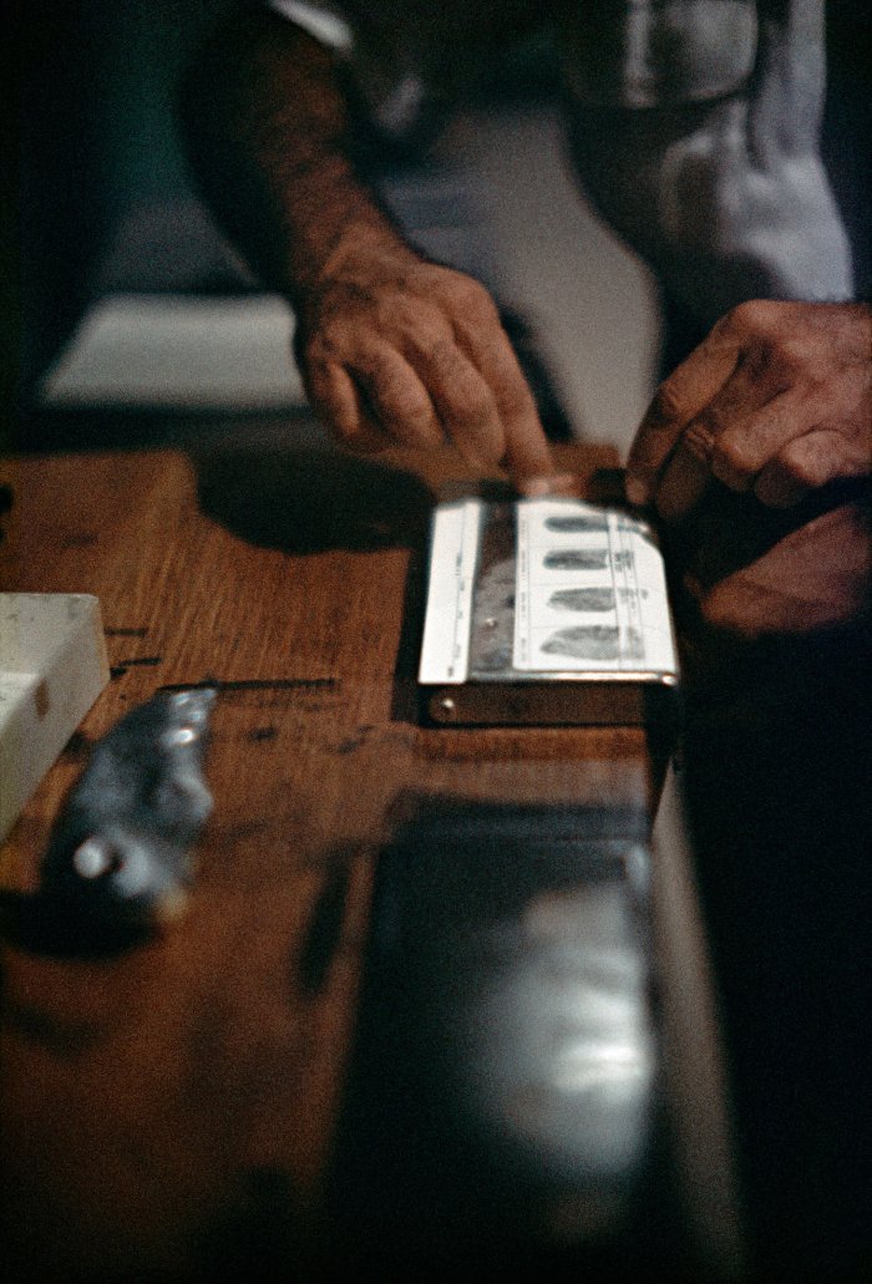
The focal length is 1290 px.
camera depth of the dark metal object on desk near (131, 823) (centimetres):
54.5
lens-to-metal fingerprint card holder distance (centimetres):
60.5
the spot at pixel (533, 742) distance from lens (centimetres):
58.0
